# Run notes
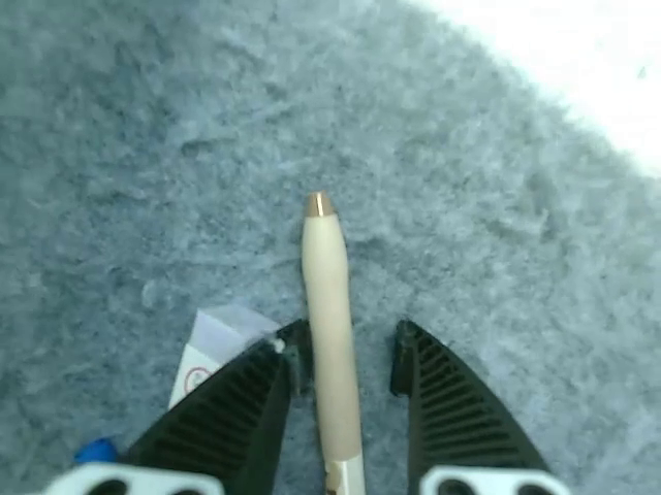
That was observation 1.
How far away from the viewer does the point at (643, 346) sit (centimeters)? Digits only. 11.9
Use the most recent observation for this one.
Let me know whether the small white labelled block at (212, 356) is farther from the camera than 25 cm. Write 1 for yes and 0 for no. 0
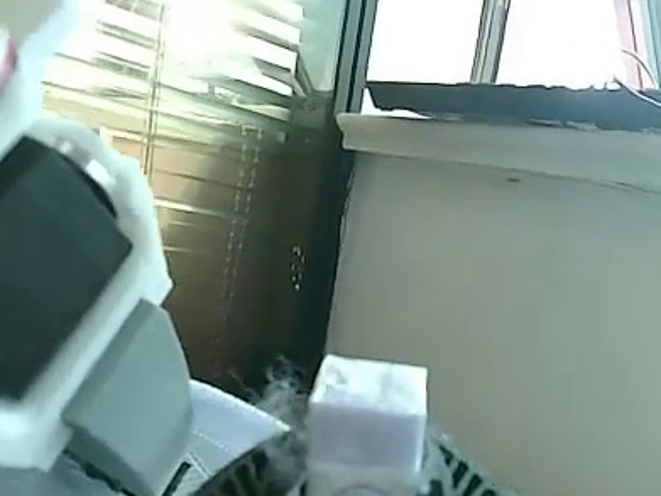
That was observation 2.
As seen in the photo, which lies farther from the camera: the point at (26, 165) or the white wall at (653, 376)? white wall at (653, 376)
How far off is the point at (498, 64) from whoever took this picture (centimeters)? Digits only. 84.6
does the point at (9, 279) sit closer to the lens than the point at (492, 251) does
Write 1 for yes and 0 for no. 1
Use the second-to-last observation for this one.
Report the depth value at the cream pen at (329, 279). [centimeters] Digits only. 10.5
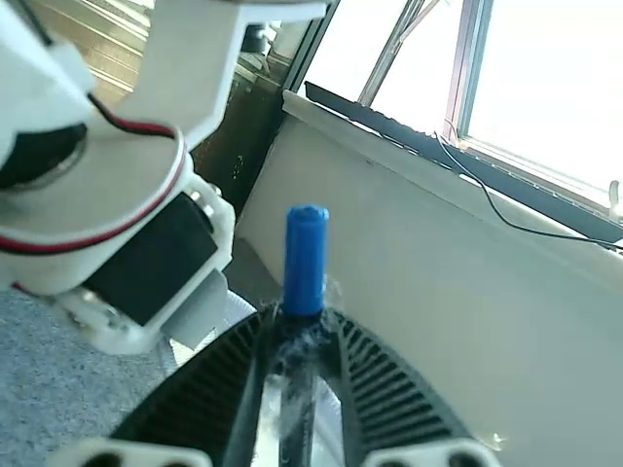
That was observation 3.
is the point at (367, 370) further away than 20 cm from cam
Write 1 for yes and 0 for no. 0
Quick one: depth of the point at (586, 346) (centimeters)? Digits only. 39.8
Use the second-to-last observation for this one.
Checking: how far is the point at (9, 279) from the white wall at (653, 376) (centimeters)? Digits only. 44.3
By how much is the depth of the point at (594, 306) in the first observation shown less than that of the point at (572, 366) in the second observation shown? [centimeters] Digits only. 40.2
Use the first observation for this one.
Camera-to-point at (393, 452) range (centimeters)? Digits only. 12.8
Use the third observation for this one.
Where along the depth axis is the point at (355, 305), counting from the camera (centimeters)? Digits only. 58.4
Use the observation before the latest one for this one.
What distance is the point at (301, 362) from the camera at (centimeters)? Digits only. 75.9
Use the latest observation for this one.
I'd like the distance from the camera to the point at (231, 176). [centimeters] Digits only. 76.8
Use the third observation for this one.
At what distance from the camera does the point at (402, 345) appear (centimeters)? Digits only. 52.8
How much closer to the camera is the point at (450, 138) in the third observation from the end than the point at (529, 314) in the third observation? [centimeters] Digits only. 32.7
